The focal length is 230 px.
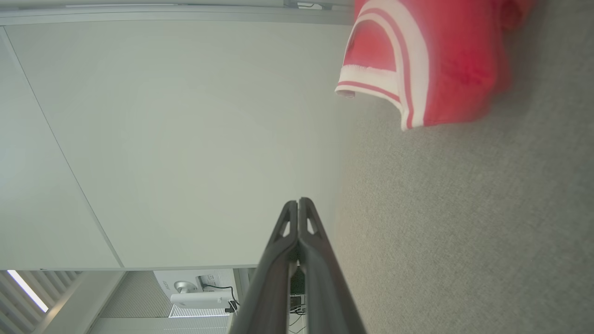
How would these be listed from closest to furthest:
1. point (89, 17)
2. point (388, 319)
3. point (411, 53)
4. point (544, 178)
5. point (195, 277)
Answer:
point (544, 178) < point (411, 53) < point (388, 319) < point (89, 17) < point (195, 277)

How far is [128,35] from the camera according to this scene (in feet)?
1.988

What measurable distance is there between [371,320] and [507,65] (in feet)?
1.032

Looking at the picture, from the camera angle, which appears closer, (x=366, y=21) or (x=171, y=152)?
(x=366, y=21)

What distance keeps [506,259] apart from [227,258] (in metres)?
1.063

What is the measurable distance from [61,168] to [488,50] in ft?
3.506

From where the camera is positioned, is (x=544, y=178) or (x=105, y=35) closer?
(x=544, y=178)

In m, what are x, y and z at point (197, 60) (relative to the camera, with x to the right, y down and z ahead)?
(-0.284, -0.362, 0.652)

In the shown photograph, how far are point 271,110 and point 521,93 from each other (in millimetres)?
675

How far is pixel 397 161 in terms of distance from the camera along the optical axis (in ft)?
0.787

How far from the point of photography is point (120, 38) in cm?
60.8

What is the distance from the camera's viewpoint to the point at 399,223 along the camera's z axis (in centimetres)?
23.7

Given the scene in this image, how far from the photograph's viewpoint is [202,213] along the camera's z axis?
91.7 centimetres

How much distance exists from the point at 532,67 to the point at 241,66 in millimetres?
669

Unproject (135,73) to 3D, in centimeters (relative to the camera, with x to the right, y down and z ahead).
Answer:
(-46.9, -32.9, 65.2)

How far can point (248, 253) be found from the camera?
104.5 centimetres

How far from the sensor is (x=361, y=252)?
348 millimetres

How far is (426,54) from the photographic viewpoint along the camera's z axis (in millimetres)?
128

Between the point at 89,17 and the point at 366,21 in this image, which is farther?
the point at 89,17

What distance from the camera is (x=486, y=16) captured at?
0.102 metres

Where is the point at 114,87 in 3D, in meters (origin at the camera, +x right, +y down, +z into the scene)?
(-0.536, -0.290, 0.659)

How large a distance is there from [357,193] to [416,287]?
0.173 m

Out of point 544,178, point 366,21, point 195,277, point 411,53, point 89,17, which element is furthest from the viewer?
point 195,277
